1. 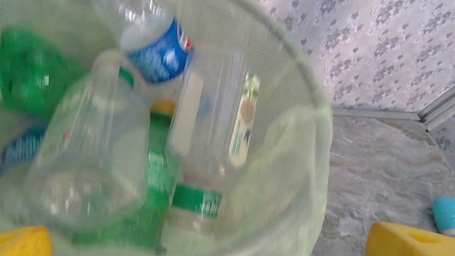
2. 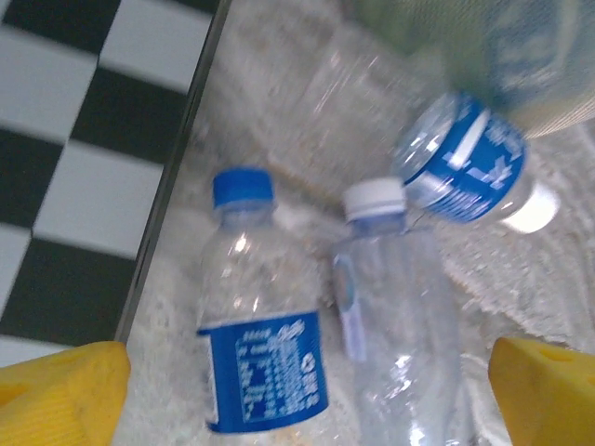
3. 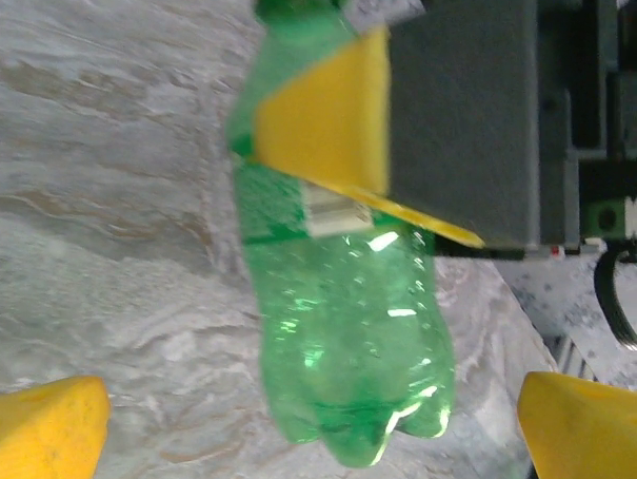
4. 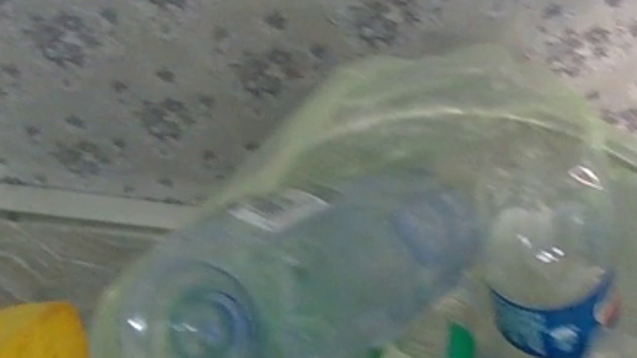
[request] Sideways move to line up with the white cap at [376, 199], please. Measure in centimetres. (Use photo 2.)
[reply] 3.5 cm to the right
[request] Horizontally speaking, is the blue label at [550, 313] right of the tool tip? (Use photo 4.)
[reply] yep
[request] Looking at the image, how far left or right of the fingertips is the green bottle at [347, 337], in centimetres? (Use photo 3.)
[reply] 1.1 cm to the right
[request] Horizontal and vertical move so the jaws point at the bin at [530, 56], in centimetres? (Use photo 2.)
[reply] 10.4 cm to the right, 7.0 cm up
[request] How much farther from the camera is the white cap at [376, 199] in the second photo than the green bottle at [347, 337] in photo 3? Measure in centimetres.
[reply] 6.3 cm
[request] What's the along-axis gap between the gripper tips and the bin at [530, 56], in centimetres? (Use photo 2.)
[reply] 11.9 cm
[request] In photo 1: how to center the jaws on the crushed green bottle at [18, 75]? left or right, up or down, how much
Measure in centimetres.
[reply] 13.1 cm to the left, 0.8 cm up
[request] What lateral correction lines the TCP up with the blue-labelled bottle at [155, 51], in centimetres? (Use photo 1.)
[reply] 4.4 cm to the left
